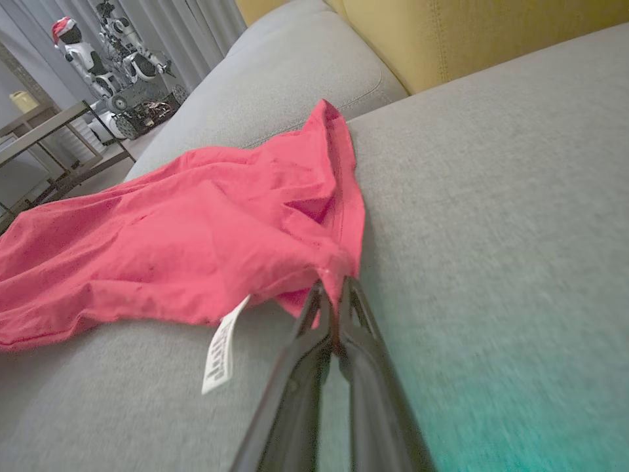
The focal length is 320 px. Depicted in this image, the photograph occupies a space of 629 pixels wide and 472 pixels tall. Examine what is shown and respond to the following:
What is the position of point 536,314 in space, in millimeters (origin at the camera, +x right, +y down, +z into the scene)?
(79, 28, 107)

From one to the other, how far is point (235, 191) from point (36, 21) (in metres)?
4.371

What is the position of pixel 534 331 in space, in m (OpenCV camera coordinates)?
(0.076, 0.033, 0.104)

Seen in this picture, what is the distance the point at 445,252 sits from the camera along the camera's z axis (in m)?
0.142

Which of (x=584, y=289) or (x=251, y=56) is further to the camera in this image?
(x=251, y=56)

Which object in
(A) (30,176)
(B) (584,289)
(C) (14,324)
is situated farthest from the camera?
(A) (30,176)

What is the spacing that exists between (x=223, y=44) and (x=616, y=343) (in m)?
3.899

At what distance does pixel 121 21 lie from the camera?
2853 mm

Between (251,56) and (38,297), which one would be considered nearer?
(38,297)

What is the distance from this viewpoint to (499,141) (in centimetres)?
18.9

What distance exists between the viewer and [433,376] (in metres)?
0.107

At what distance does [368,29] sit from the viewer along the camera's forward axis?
0.748 m

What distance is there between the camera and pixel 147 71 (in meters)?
3.042

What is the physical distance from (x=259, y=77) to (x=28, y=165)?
255.9 centimetres

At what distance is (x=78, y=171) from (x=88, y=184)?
594 mm

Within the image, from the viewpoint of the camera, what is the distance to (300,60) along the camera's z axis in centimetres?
69.0

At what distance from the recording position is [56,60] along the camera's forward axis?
335.0 cm

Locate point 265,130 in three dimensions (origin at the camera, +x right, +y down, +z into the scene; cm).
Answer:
(-7.8, -16.7, 53.1)

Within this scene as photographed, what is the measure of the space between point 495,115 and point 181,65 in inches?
152.98

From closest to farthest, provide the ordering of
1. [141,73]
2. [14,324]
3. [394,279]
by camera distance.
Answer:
[394,279] < [14,324] < [141,73]

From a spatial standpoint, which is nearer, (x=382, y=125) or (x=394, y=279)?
(x=394, y=279)

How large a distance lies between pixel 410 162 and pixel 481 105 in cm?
8.0

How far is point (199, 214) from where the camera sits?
0.223 metres
